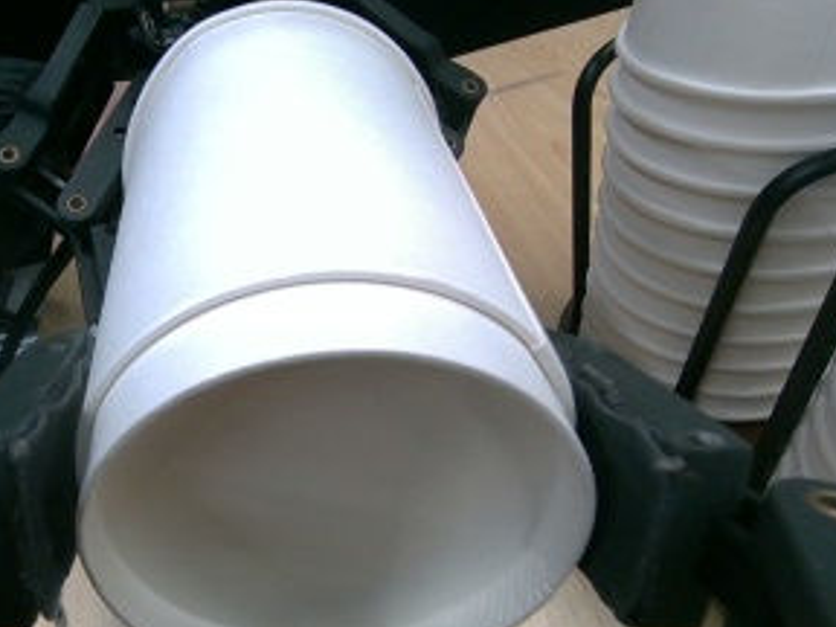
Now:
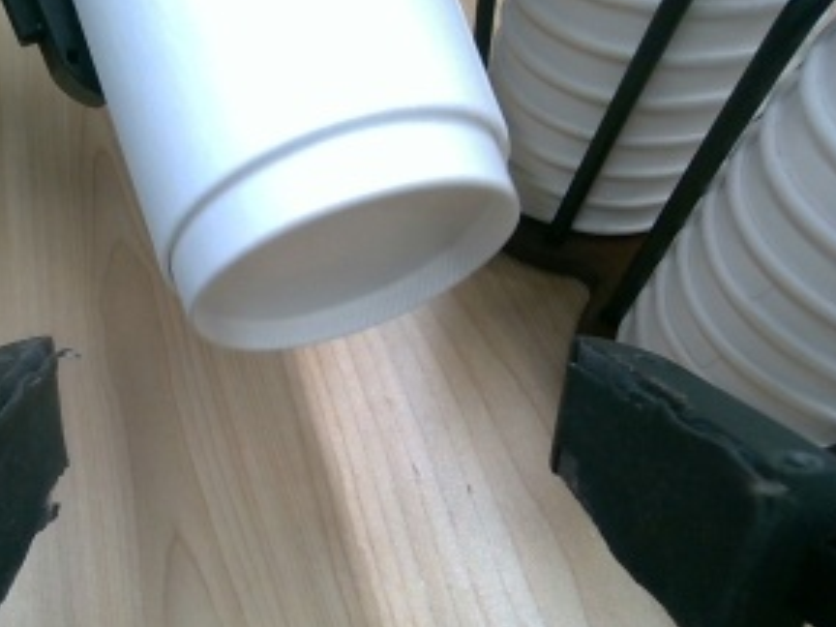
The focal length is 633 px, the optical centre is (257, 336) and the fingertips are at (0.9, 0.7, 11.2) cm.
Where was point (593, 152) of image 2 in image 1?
[698, 348]
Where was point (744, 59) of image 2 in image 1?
[829, 274]
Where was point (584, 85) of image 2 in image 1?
[681, 294]
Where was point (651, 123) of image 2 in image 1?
[752, 325]
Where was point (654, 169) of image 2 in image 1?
[763, 364]
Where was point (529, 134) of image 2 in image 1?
[634, 332]
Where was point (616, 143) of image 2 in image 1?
[720, 341]
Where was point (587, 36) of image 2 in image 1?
[677, 255]
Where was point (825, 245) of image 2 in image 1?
out of view
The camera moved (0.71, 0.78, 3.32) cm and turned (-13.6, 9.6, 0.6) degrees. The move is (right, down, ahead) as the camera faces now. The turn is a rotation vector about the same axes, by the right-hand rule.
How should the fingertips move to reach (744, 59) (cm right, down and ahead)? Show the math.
Match in image 1: (829, 274)
Lens distortion: small
Corrected for the turn = (829, 274) rotated by (13.6, -9.6, -0.6) degrees = (681, 128)
Parallax in y = 128 - 59 = 69 px
Pixels from centre = 128 - 336 = -208 px
Depth = (focal length * move down - pixels from centre * move ahead) / parallax = (633 * 0.78 - (-208) * 3.32) / 69 = (493.74 - (-690.56)) / 69 = 1184.3 / 69 = 17.2 cm
Right of the camera: about 13.4 cm
Down from the camera: about -7.6 cm
From the fingertips = (right, down, depth) - fingertips = (13.4, -7.6, 17.2) - (0.9, 0.7, 11.2) = (12.5, -8.3, 6.0) cm
If I closed now, would that point be between the fingertips? no
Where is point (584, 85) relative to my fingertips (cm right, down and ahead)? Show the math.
Match in image 1: (681, 294)
Lens distortion: small
Corrected for the turn = (681, 294) rotated by (13.6, -9.6, -0.6) degrees = (555, 145)
Parallax in y = 145 - 85 = 60 px
Pixels from centre = 145 - 336 = -191 px
Depth = (focal length * move down - pixels from centre * move ahead) / parallax = (633 * 0.78 - (-191) * 3.32) / 60 = (493.74 - (-634.12)) / 60 = 1127.86 / 60 = 18.8 cm
Right of the camera = (x - centre x) * depth / focal length = (584 - 257) * 18.8 / 633 = 9.7 cm
Down from the camera = (y - centre y) * depth / focal length = (85 - 336) * 18.8 / 633 = -7.5 cm
From the fingertips = (right, down, depth) - fingertips = (9.7, -7.5, 18.8) - (0.9, 0.7, 11.2) = (8.8, -8.2, 7.6) cm
If I closed now, would that point be between the fingertips? no
